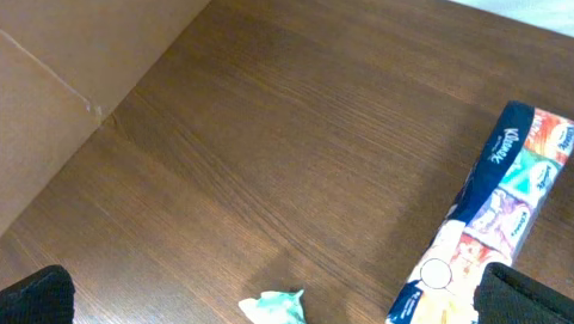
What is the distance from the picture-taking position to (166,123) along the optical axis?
57.7 centimetres

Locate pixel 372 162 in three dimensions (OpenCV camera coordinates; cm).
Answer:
(10.6, 0.0, 47.7)

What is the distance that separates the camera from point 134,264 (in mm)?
493

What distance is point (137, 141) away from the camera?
1.886 ft

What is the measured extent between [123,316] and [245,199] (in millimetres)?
200

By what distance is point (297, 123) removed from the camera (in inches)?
20.62

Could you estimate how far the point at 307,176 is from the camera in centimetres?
48.8

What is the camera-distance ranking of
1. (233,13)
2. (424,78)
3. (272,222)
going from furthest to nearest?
(233,13)
(424,78)
(272,222)

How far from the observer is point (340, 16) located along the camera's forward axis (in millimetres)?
587

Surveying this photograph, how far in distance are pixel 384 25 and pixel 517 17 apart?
0.572ft

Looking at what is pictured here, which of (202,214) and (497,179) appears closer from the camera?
(497,179)

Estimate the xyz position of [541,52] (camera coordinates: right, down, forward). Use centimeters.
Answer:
(32.5, -14.0, 48.4)

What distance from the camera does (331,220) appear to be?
45.8 cm

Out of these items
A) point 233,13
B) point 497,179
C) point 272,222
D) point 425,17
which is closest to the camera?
point 497,179

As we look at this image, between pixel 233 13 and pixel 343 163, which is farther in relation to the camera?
pixel 233 13

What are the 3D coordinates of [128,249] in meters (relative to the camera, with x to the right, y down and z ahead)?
(-0.205, 0.112, 0.504)

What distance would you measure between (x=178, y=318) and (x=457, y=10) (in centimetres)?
54.8

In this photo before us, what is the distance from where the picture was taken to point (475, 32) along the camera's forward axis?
1.699 ft

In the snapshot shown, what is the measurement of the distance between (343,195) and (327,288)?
10.8 cm

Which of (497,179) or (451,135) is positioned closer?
(497,179)

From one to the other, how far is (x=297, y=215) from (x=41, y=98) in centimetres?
37.3

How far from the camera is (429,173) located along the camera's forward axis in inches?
17.86

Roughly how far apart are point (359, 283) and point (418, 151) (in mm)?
172
